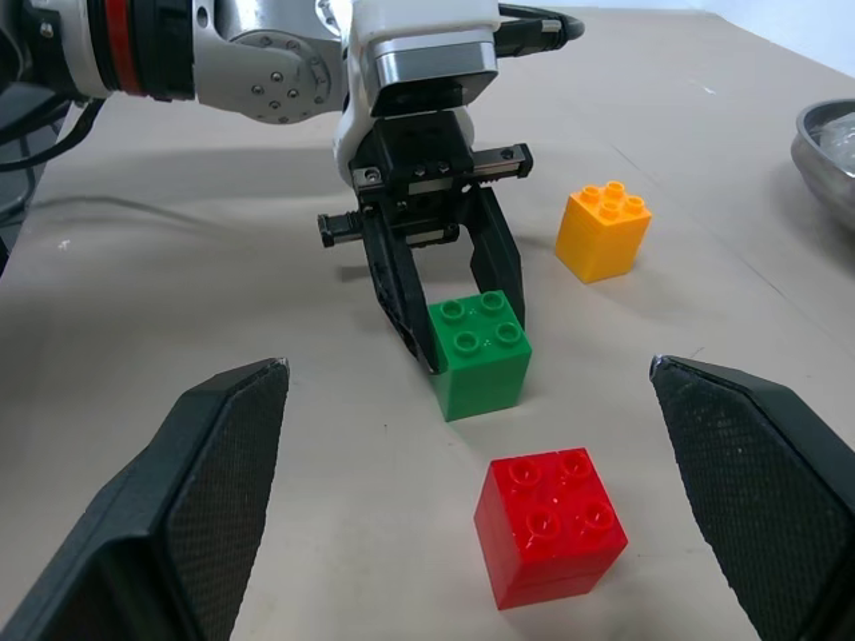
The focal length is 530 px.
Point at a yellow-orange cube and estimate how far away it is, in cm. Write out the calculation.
Position in the image: (605, 230)
Endpoints: (581, 281), (620, 183)
Size in the image = √((620 - 581)² + (281 - 183)²) = 105 px
Real size ≈ 5.3 cm
Distance from the camera = focal length × real size / size in the image = 530 × 5.3 / 105 = 26.8 cm
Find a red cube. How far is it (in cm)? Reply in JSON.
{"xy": [551, 524], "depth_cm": 13.6}
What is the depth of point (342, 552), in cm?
16.5
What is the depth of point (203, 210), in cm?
29.0
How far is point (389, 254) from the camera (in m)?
0.21
